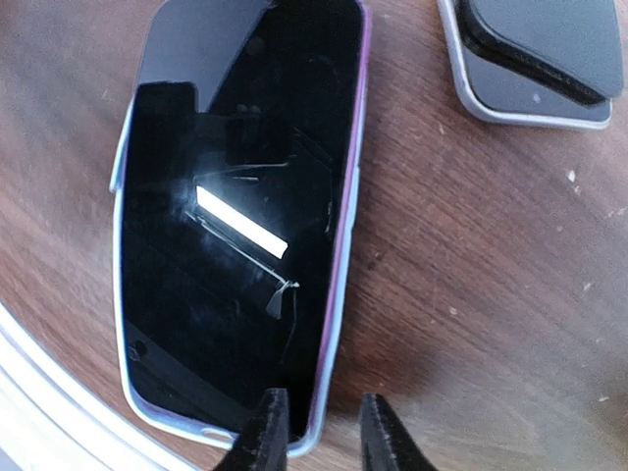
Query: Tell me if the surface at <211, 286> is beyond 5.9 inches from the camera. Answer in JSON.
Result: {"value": false}
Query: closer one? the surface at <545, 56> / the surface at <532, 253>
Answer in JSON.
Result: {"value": "surface at <545, 56>"}
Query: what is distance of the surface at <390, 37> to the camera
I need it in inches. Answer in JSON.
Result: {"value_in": 3.9}
